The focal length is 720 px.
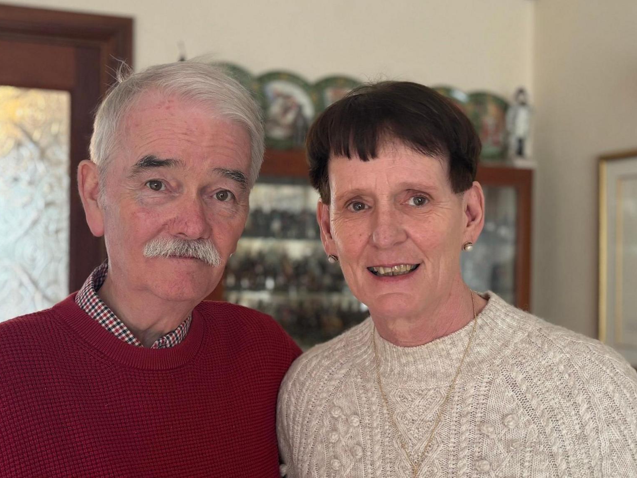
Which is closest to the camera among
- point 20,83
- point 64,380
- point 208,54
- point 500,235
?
point 64,380

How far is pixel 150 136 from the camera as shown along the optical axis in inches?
56.1

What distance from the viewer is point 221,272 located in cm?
153

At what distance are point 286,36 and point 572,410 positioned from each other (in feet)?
8.94

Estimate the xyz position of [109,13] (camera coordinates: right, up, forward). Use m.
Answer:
(-0.94, 1.02, 3.21)

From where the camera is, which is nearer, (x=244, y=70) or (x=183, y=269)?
(x=183, y=269)

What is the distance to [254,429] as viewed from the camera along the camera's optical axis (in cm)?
154

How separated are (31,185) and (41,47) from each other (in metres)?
0.62

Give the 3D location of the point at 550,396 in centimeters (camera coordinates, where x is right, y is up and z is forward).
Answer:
(41, -28, 129)

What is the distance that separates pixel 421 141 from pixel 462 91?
2.72m

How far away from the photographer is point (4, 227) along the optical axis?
3.17 m

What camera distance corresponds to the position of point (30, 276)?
3.20 m

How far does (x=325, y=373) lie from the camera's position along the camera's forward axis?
160 cm

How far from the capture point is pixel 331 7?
3.67 m

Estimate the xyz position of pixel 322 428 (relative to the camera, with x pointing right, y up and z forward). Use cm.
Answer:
(1, -40, 152)

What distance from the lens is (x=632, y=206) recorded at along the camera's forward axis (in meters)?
3.32

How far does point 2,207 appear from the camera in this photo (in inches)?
125

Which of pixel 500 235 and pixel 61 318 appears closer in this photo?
pixel 61 318

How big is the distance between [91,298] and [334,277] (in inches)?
87.2

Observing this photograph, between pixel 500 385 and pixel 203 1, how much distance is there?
2.63m

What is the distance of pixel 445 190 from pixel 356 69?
2.48 metres

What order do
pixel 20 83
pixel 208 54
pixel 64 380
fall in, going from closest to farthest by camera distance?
pixel 64 380
pixel 208 54
pixel 20 83

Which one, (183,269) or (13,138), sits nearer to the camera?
(183,269)
